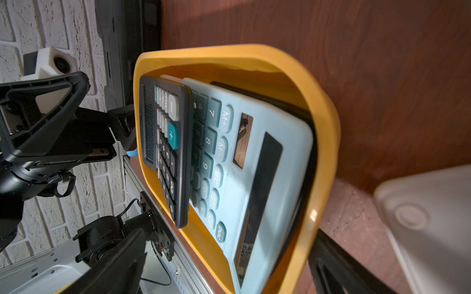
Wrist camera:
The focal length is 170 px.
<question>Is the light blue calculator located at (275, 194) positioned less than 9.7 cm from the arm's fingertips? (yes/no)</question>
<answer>Yes.</answer>
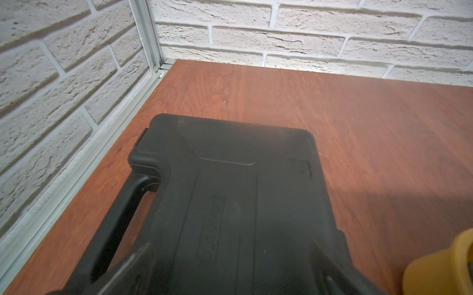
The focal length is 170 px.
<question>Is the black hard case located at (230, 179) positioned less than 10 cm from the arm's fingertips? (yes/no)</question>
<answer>Yes.</answer>
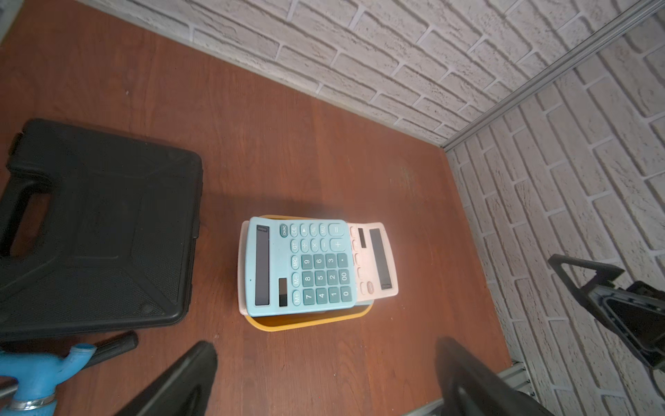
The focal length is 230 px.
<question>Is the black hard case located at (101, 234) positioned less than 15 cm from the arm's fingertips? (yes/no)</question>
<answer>No.</answer>
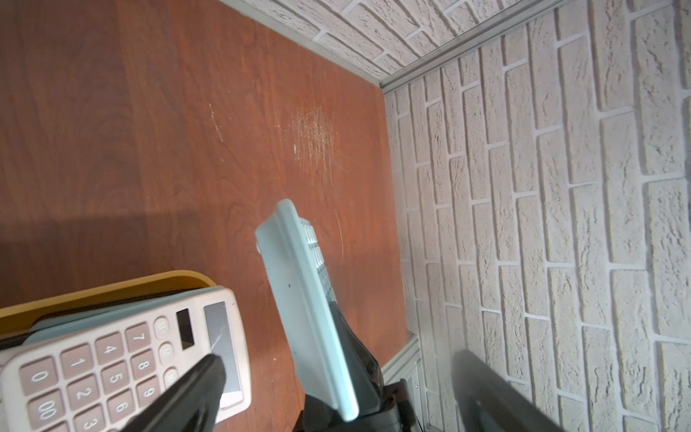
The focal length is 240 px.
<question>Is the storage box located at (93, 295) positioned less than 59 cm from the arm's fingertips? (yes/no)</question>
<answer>Yes.</answer>
